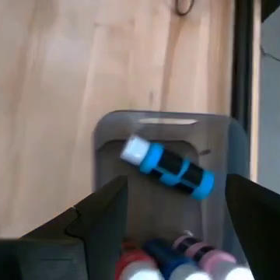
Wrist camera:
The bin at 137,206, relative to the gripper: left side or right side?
The answer is left.

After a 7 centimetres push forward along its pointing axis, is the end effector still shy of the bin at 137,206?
yes

